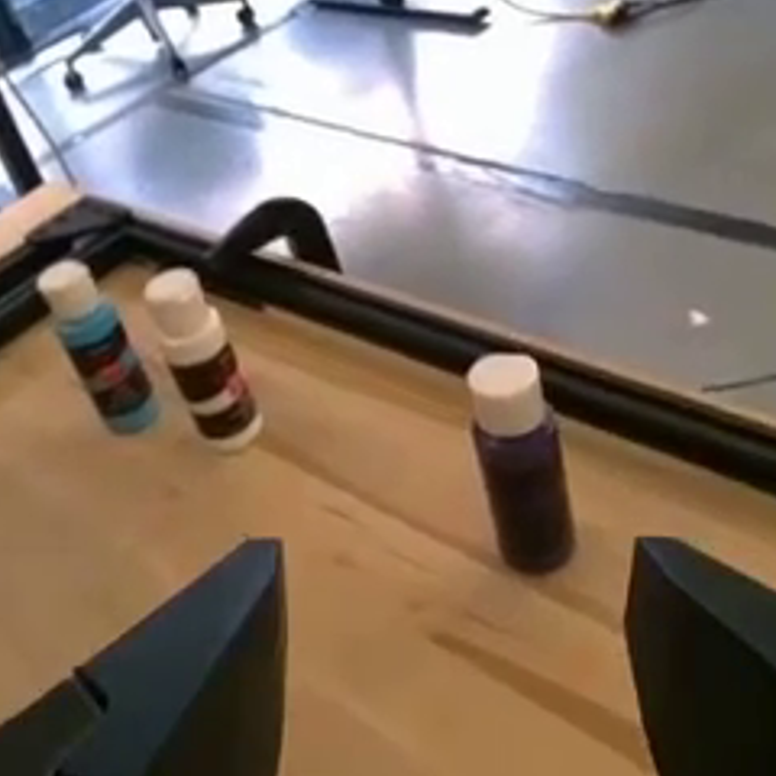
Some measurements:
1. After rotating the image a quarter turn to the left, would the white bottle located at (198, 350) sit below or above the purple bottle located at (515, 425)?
Below
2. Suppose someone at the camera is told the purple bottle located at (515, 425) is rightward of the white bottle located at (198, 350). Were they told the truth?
Yes
